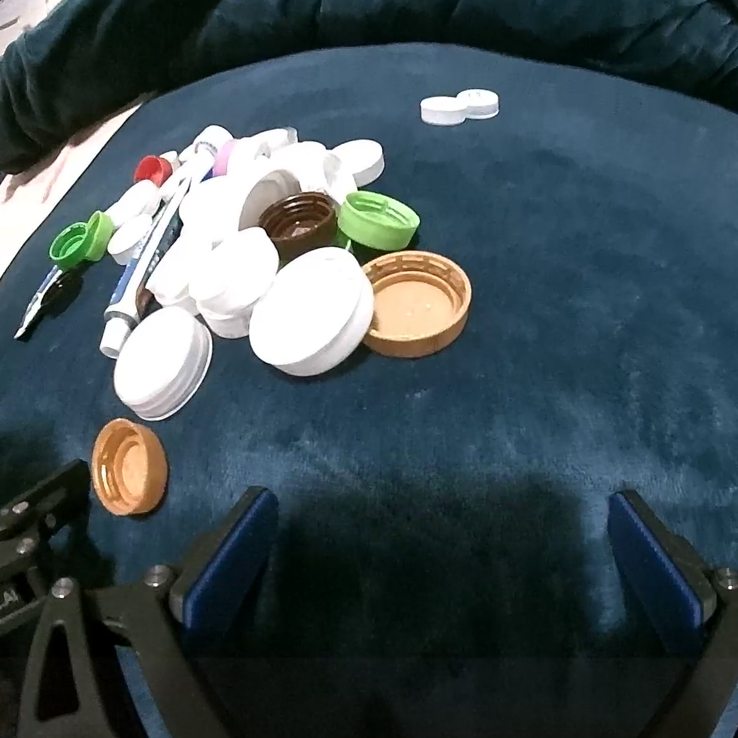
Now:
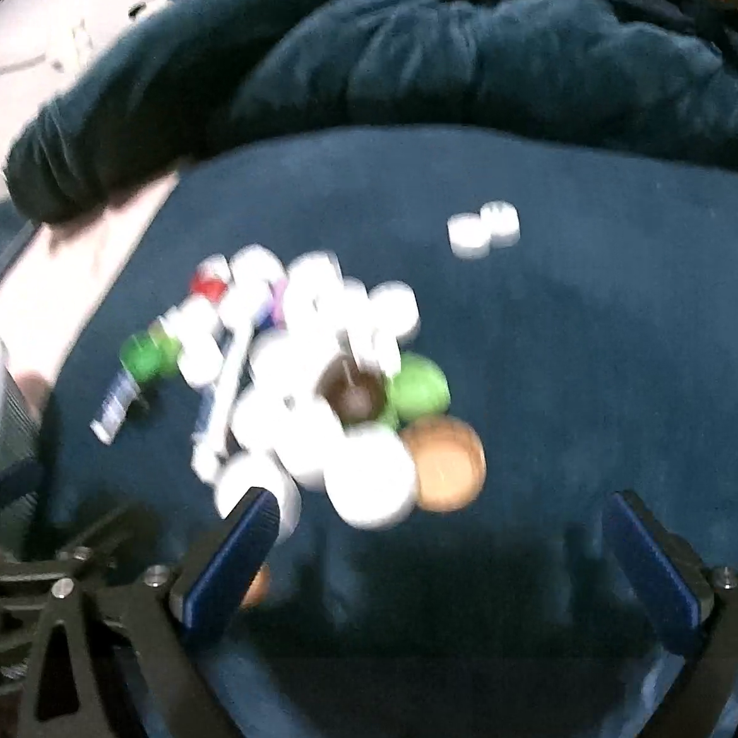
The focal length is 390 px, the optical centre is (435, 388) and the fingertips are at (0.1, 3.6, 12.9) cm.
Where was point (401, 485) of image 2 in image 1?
[353, 318]
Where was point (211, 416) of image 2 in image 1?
[129, 281]
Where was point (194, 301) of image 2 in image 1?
[136, 186]
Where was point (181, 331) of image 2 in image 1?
[117, 215]
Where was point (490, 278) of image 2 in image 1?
[466, 139]
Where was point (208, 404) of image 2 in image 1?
[128, 272]
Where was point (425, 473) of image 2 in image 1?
[387, 311]
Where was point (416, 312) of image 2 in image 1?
[382, 155]
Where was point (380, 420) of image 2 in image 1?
[330, 246]
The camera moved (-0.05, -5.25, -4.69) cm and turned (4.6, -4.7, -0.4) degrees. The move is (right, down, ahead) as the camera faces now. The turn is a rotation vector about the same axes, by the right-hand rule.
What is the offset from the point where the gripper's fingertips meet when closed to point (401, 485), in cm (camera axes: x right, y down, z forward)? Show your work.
Match in image 1: (353, 318)
Lens distortion: small
With the camera's turn undone = (353, 318) rotated by (-4.6, 4.7, 0.4) degrees = (387, 350)
Parallax in y = 350 - 485 = -135 px
Pixels from centre = 350 - 388 = -38 px
Depth = (focal length · move down - pixels from centre · move ahead) / parallax = (390 · (-5.25) - (-38) · (-4.69)) / (-135) = (-2047.5 - 178.22) / (-135) = -2225.72 / (-135) = 16.5 cm
Right of the camera = (x - centre x) · depth / focal length = (401 - 435) · 16.5 / 390 = -1.4 cm
Down from the camera = (y - centre y) · depth / focal length = (485 - 388) · 16.5 / 390 = 4.1 cm
Offset = (right, down, depth) - fingertips = (-1.4, 4.1, 16.5) - (0.1, 3.6, 12.9) = (-1.5, 0.5, 3.6) cm
Would closing now pinch that exact spot? no
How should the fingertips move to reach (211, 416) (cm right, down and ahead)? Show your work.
Match in image 1: (129, 281)
Lens distortion: too large to triangulate
Estimated depth ≈ 18.5 cm
Right of the camera ≈ -12.1 cm
Down from the camera ≈ 1.5 cm
Offset = (right, down, depth) - fingertips = (-12.1, 1.5, 18.5) - (0.1, 3.6, 12.9) = (-12.2, -2.1, 5.6) cm
Would closing now pinch that exact spot? no
